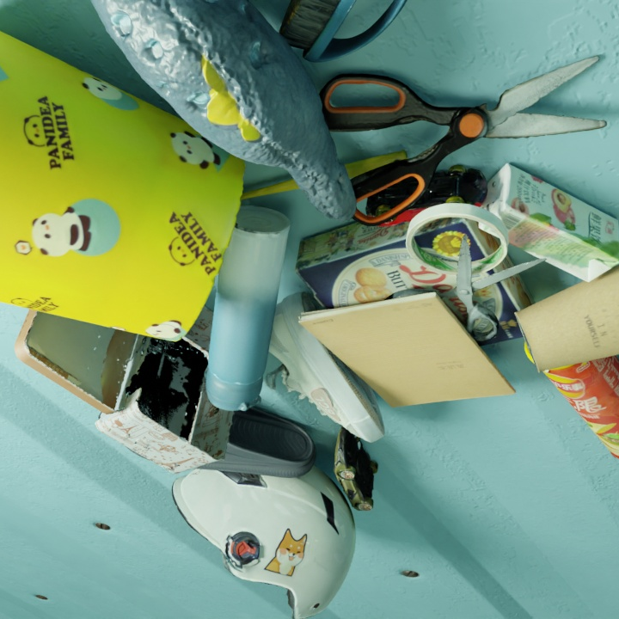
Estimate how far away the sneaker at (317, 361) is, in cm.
91.6
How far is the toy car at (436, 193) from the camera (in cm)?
70.0
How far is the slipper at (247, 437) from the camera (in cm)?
104.0
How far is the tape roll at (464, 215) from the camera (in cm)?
68.7
